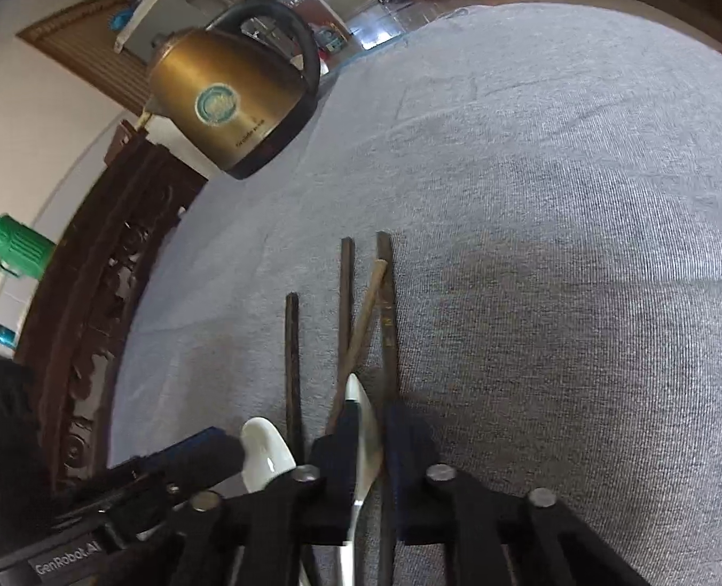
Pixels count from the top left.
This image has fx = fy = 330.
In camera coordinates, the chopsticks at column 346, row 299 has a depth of 17.0 cm.
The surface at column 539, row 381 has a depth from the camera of 10.0 cm.
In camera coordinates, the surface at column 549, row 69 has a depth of 16.5 cm.
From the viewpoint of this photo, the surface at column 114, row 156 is 53.5 cm away.
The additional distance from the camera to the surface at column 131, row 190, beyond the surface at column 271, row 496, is 50.0 cm.
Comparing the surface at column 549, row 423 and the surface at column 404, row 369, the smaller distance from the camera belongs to the surface at column 549, row 423.
